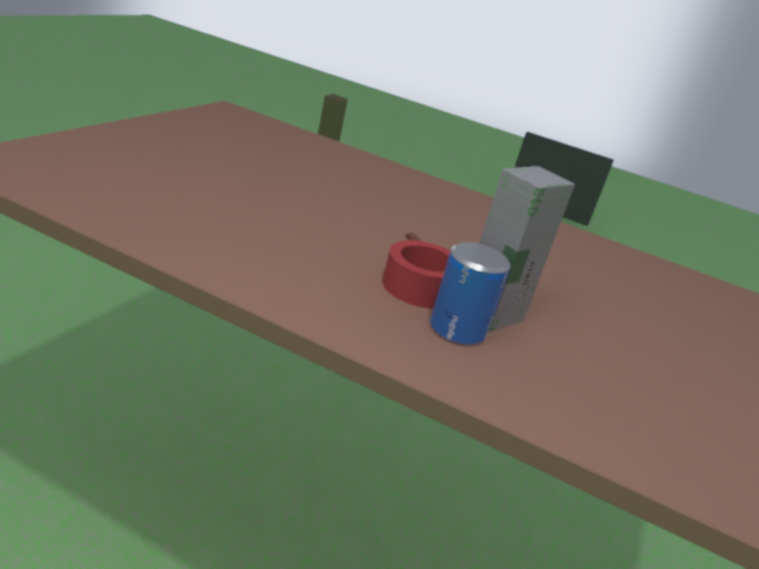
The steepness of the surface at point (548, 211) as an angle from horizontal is 90 deg.
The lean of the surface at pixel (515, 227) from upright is 0 deg.
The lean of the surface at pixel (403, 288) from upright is 0 deg.
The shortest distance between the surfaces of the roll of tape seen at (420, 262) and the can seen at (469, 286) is 15 mm.
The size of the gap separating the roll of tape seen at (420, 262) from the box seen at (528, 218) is 12 mm.
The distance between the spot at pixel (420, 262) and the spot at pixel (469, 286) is 183 mm.
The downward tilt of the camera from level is 27 deg.
